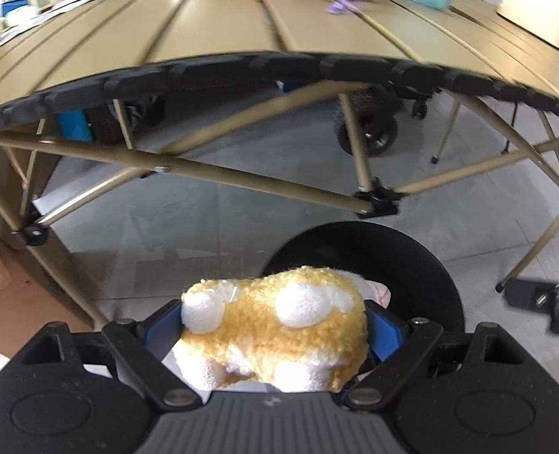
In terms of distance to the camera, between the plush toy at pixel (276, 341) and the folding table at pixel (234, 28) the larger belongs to the folding table.
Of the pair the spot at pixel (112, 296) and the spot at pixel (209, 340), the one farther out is the spot at pixel (112, 296).
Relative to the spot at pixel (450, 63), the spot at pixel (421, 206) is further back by 24.5 inches.
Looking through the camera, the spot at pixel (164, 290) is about 23.4 inches away.
